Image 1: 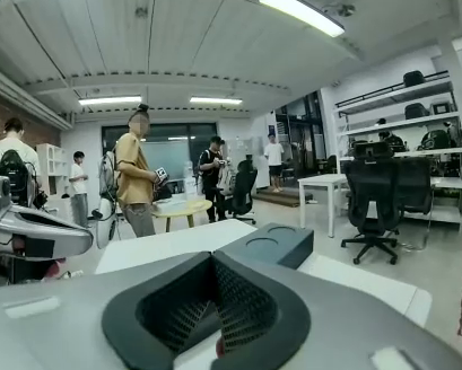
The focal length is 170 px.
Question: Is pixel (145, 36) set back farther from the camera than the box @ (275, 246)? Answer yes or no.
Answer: yes

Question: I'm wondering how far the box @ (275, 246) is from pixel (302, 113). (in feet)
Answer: approx. 19.3 ft

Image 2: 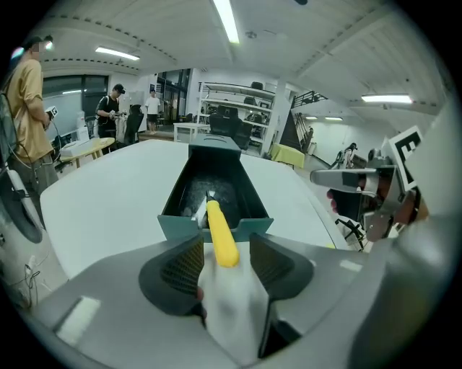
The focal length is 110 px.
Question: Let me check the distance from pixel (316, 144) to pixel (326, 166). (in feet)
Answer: approx. 4.6 ft

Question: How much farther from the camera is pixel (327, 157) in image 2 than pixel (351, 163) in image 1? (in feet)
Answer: 9.0 ft

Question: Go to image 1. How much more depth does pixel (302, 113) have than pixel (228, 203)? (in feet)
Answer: approx. 8.2 ft

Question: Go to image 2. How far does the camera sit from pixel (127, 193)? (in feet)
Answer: approx. 0.6 ft

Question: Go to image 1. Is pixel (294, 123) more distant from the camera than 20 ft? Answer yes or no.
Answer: no

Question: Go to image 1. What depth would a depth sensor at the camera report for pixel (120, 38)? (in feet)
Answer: approx. 4.8 ft

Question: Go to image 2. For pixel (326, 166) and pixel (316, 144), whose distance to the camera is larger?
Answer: pixel (316, 144)

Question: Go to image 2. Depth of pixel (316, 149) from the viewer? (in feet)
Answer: approx. 15.5 ft

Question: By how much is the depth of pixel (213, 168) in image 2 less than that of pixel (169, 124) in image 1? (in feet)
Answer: 13.8 ft

